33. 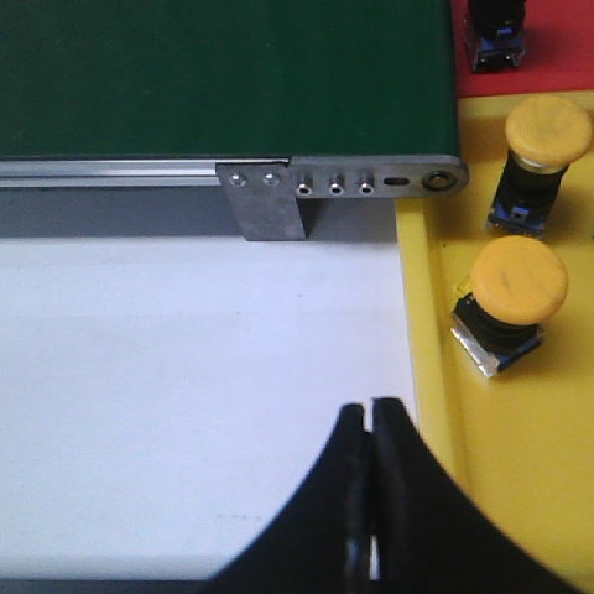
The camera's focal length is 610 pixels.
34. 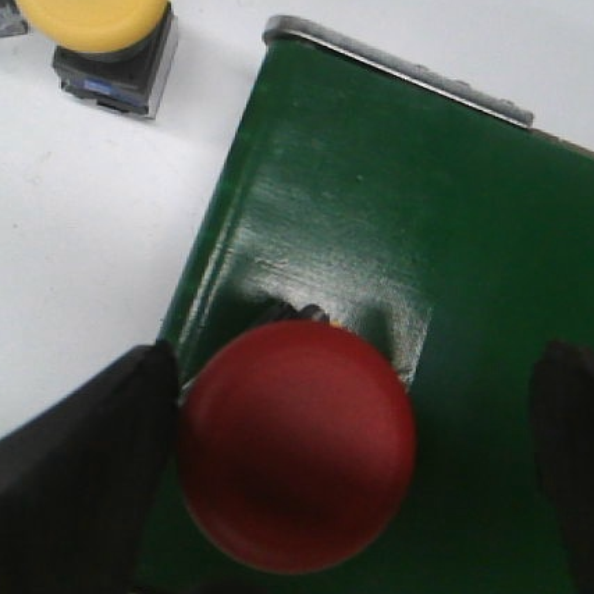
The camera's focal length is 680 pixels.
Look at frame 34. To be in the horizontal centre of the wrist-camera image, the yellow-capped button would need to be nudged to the right.
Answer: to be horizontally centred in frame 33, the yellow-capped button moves left.
